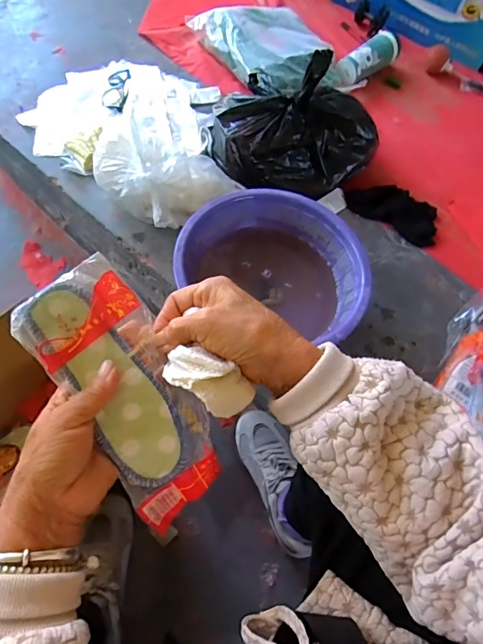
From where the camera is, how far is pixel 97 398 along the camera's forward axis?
29.8 cm

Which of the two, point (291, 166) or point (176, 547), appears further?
point (291, 166)

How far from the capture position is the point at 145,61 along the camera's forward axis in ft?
3.263

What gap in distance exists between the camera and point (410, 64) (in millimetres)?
1102

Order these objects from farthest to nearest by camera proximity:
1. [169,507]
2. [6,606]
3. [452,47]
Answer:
[452,47], [169,507], [6,606]

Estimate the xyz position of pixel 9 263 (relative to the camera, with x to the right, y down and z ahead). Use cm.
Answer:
(-49.8, -12.6, 91.0)

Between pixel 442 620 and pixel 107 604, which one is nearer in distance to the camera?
pixel 442 620

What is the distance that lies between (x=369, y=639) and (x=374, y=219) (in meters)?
0.704

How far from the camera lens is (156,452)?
0.325m

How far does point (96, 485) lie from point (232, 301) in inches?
6.35

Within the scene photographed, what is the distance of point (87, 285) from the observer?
1.034 feet

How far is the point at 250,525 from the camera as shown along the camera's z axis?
72.6 centimetres

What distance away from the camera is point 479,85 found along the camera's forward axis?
1.055 meters

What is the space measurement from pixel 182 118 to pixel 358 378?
78.2cm

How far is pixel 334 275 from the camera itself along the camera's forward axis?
711 millimetres

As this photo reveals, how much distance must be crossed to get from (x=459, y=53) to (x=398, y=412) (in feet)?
3.808

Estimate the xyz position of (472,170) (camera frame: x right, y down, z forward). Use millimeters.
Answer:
(500, -329, 920)

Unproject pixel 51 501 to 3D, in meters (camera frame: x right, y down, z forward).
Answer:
(-0.122, 0.116, 0.274)

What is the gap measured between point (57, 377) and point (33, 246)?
73.2cm

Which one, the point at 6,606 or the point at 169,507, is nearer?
the point at 6,606

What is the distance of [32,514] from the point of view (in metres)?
0.269

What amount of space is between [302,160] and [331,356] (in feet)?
1.957

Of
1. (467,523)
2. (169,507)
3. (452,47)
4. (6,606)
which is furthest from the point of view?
(452,47)
